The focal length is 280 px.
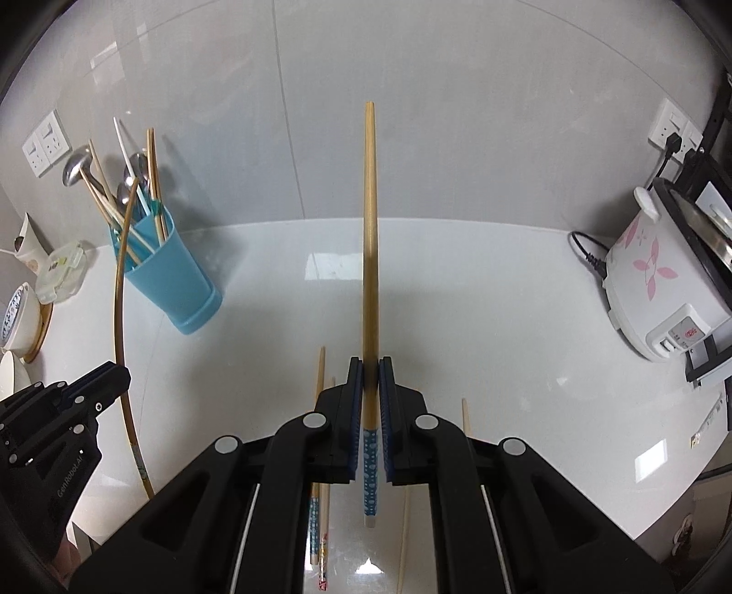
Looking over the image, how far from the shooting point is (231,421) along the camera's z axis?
0.257 m

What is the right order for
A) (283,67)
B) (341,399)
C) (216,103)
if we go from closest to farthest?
(341,399)
(283,67)
(216,103)

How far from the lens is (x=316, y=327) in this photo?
319 mm

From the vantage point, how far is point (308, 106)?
25.5 centimetres

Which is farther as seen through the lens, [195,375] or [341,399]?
[195,375]

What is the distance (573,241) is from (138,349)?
72.2 centimetres

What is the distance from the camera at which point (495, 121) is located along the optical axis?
0.869ft

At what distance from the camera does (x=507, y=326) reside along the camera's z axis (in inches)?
12.72

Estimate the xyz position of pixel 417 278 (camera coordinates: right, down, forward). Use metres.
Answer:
(0.057, -0.024, 0.356)

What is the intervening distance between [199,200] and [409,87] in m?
0.333

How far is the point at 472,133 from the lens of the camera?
0.284 m

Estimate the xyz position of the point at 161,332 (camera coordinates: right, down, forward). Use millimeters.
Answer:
(-290, 47, 306)

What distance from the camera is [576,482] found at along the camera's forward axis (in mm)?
213

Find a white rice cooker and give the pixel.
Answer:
[664,283]

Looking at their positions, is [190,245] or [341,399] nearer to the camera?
[341,399]

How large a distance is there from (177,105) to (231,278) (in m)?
0.249

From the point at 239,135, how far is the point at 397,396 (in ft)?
1.118

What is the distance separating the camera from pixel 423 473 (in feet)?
0.207
